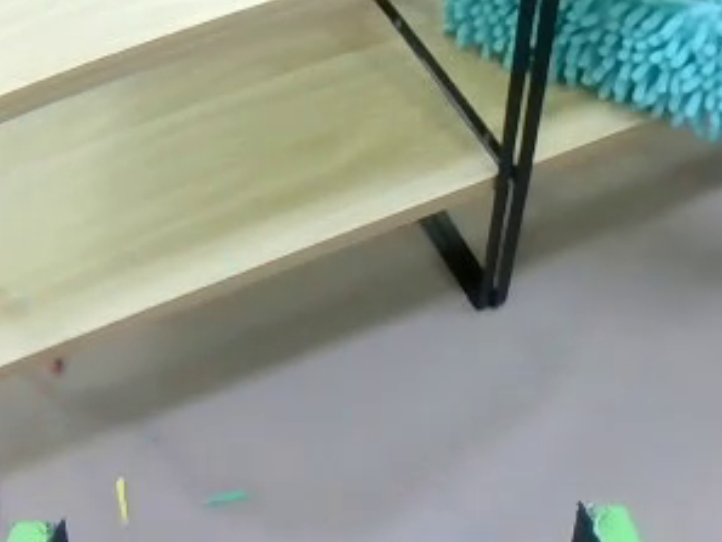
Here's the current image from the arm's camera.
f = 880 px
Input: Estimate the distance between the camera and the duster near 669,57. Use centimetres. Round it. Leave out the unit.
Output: 51
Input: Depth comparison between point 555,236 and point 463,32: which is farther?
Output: point 555,236
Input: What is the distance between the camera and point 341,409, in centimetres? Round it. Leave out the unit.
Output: 63
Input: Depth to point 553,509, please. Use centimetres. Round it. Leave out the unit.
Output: 59
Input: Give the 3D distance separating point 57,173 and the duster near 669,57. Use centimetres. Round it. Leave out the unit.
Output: 40
